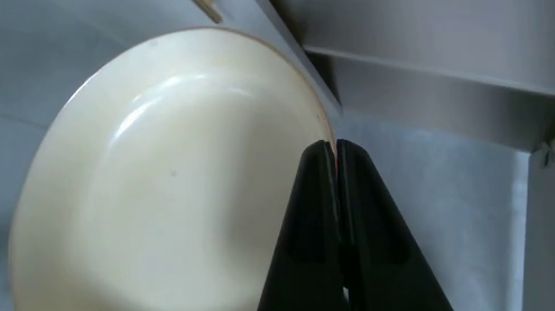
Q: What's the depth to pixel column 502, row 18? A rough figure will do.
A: Looks like 414 mm.
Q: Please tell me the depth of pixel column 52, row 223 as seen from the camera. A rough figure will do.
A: Estimated at 170 mm.
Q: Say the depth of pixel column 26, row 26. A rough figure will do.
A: Its depth is about 622 mm.
